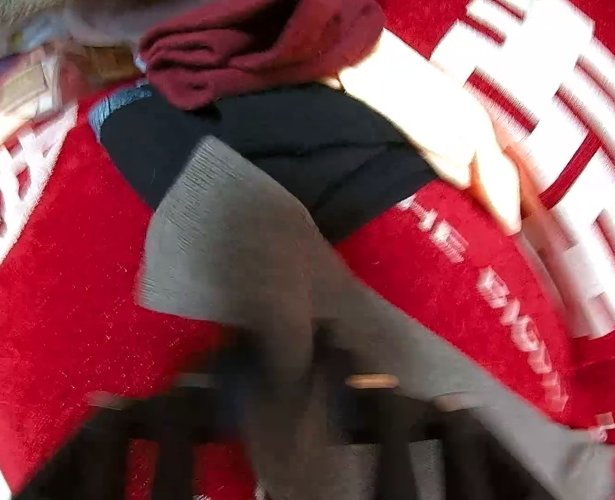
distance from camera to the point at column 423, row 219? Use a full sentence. The camera sees the point at column 423, row 219 at a depth of 211 millimeters.
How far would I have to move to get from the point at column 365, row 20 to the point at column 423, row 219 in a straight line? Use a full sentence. Taking depth into account, the point at column 365, row 20 and the point at column 423, row 219 are 163 millimeters apart.
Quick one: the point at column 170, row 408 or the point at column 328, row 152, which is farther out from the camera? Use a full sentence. Measured from the camera, the farther of the point at column 328, row 152 and the point at column 170, row 408 is the point at column 328, row 152.
